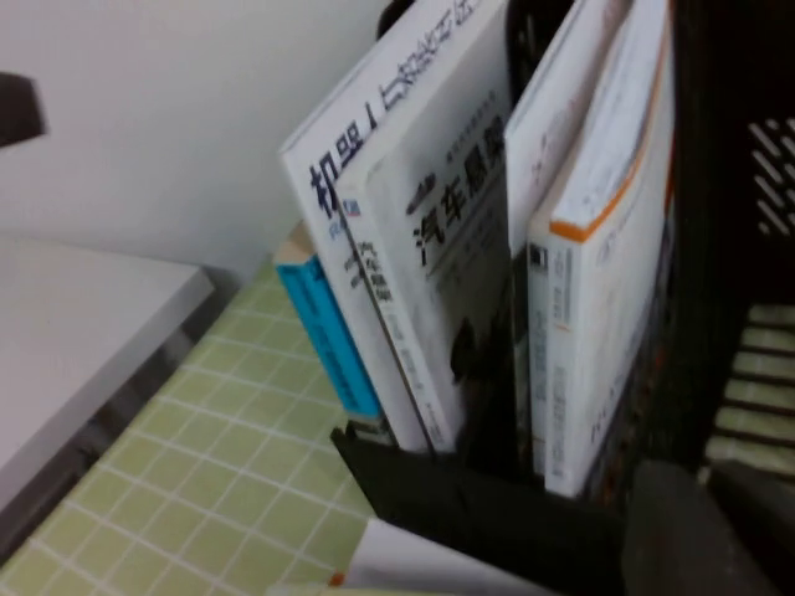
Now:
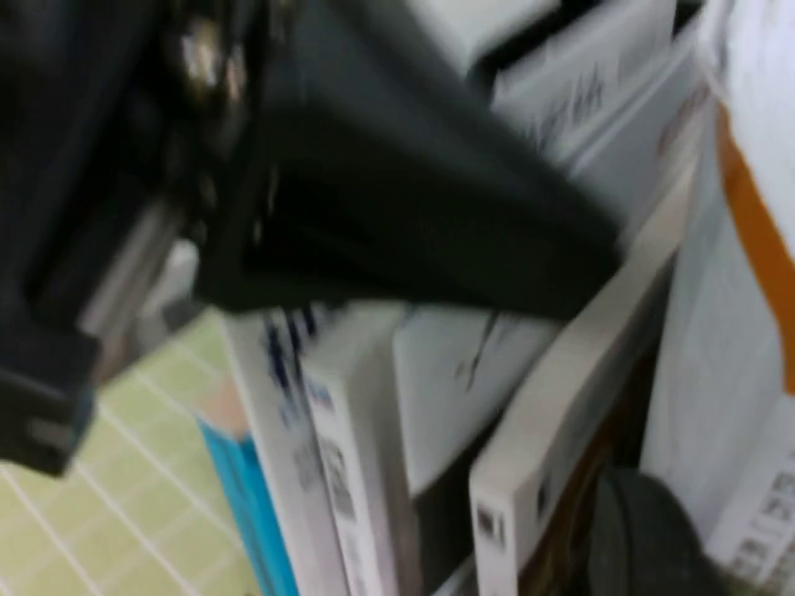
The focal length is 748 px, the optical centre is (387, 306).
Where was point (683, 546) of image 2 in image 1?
on the gripper
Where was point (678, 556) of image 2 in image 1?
on the gripper
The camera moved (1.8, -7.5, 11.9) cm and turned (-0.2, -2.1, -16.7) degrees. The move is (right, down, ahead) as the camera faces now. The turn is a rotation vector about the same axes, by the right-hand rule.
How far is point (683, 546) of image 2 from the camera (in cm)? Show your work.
Match in image 1: it moves with the camera, so can't triangulate
Depth by eye ≈ 8.8 cm
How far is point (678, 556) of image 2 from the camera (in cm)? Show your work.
Match in image 1: it moves with the camera, so can't triangulate
Depth by eye ≈ 8.5 cm
